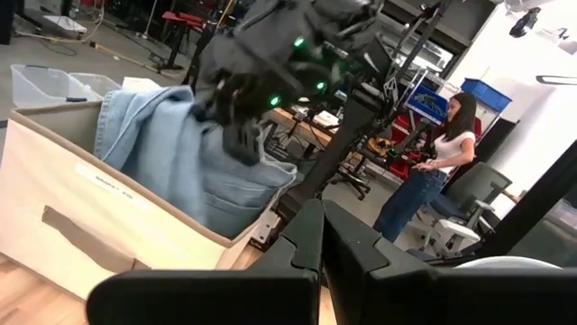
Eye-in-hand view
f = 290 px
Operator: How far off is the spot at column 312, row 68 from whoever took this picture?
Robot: 30 centimeters.
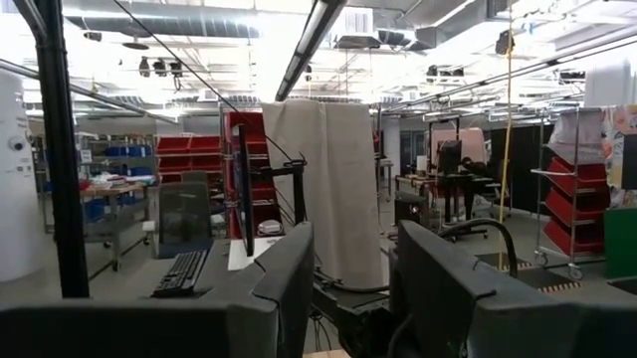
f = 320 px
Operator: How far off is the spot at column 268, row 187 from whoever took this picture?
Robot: 225 centimeters.
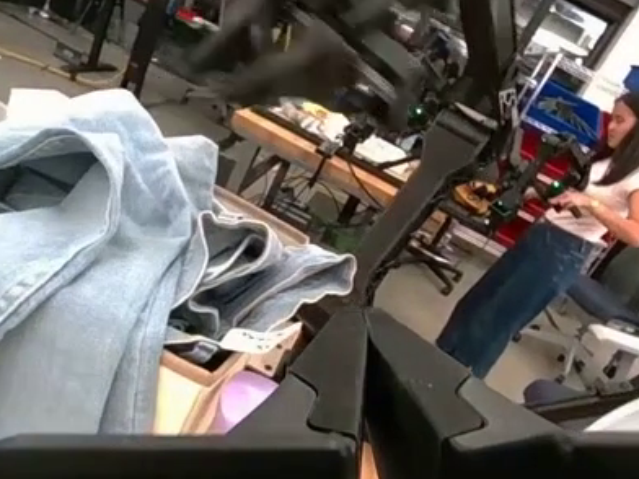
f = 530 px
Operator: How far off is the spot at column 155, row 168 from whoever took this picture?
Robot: 37 centimeters.
